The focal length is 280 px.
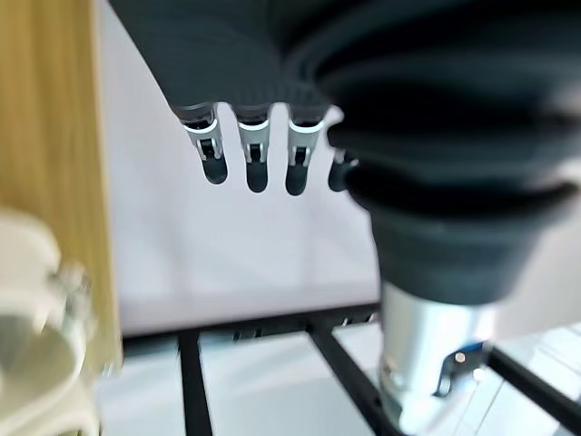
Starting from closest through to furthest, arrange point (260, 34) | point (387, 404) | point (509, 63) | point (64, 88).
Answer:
1. point (509, 63)
2. point (260, 34)
3. point (387, 404)
4. point (64, 88)

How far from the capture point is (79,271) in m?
0.217

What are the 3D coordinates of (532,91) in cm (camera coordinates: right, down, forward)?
(3.4, -2.1, 4.0)

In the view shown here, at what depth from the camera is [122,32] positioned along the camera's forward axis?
233 mm

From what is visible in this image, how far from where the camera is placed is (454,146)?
46 millimetres

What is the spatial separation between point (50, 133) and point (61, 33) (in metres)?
0.061

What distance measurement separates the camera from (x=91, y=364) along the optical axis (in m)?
0.255

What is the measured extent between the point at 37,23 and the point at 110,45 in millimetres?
82

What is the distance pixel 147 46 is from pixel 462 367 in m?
0.126

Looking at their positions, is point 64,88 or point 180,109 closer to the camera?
point 180,109

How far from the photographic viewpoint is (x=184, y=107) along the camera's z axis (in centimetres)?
10.3

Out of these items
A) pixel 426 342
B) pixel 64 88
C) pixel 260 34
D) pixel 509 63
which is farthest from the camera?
pixel 64 88

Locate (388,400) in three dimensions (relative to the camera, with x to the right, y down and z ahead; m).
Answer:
(0.047, 0.083, 0.142)

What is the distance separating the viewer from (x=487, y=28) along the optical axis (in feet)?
0.115

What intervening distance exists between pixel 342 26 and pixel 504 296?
7.7 centimetres

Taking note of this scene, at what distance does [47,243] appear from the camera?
0.195 metres

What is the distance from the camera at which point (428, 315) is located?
0.079 m

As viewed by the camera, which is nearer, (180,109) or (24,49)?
(180,109)

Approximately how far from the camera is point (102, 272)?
0.225 metres

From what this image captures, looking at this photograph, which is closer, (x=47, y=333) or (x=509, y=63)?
(x=509, y=63)

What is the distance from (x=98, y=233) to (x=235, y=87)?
194 mm

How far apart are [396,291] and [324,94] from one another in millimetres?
54

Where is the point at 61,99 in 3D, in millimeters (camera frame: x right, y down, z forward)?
(-150, -87, 178)
